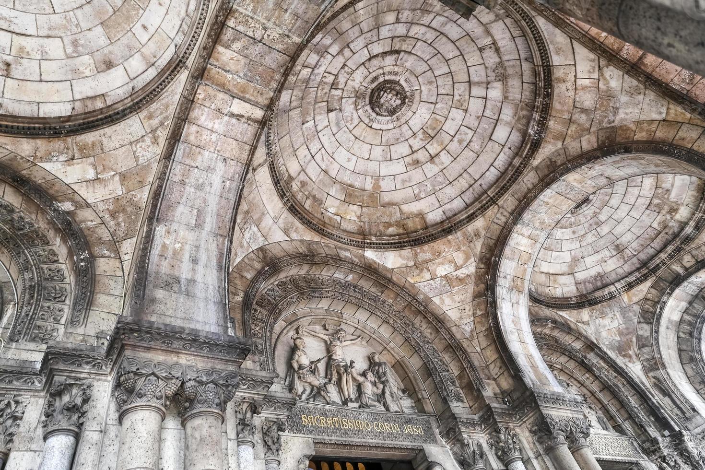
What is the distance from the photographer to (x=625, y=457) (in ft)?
29.9

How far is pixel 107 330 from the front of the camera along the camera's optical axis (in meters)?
5.31

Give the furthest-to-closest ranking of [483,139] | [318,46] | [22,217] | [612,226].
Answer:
[612,226]
[483,139]
[318,46]
[22,217]

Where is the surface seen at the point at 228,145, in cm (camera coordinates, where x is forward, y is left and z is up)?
(625, 167, 120)

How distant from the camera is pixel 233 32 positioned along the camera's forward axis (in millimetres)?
5699

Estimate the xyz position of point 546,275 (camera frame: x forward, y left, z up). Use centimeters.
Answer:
(1066, -445, -92)

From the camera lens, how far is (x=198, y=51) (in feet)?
19.5

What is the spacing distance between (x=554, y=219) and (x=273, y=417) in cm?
620

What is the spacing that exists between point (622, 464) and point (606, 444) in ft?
1.39

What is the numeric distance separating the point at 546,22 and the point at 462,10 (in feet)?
10.0

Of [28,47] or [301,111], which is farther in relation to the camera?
[301,111]

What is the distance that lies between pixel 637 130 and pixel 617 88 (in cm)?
72

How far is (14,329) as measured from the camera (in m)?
5.11

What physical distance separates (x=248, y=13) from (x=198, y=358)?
4019 mm

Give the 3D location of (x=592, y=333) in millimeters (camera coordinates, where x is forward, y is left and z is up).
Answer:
(10789, -5566, -2285)

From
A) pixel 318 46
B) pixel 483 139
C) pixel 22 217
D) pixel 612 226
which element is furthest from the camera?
pixel 612 226

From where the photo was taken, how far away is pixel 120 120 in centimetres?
619

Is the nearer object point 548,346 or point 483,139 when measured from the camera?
point 483,139

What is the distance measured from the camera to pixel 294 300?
767 centimetres

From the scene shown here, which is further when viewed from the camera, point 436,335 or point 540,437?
point 436,335

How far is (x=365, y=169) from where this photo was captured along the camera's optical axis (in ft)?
28.6

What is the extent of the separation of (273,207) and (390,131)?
2665 millimetres

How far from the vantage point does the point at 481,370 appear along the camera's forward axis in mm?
8109
